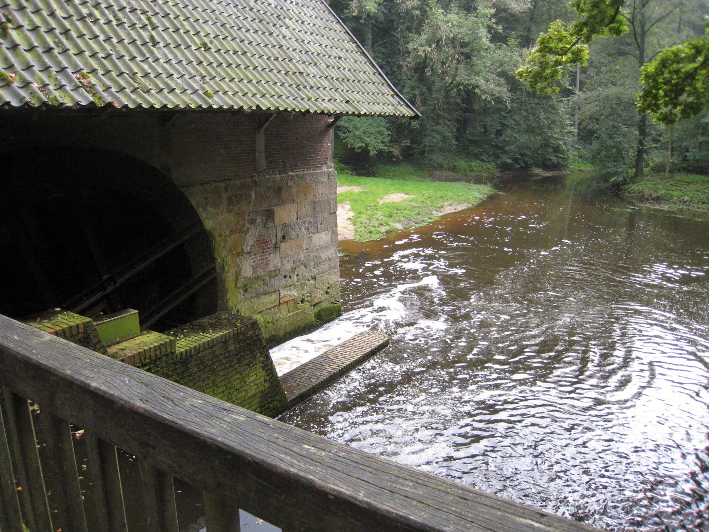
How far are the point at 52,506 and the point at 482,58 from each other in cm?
2824

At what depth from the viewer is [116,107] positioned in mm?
5031

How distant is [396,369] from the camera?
831cm

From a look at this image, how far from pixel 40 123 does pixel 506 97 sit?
2684 cm

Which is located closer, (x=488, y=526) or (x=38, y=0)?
(x=488, y=526)

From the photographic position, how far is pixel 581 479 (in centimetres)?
580

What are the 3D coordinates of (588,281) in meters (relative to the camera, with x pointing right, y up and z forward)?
(5.58, -0.36, 13.12)

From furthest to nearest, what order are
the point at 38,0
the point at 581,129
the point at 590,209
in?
the point at 581,129 → the point at 590,209 → the point at 38,0

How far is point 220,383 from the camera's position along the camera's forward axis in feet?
20.6

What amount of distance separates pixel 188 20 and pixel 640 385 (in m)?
8.00

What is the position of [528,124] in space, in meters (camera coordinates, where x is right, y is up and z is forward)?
(10.29, 8.35, 32.56)

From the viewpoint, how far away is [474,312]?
10.9 metres

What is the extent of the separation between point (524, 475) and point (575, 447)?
3.02 ft

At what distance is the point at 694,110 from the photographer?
27.3 feet

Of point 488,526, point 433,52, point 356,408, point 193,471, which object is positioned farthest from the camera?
point 433,52

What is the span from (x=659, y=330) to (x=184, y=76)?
9093 millimetres

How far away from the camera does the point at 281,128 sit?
833 centimetres

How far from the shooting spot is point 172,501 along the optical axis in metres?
1.47

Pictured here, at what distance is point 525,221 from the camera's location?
787 inches

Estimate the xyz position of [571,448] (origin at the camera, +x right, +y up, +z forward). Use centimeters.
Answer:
(250, -210, 634)

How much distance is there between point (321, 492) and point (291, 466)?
84 mm

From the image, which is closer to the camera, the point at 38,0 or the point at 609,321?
the point at 38,0
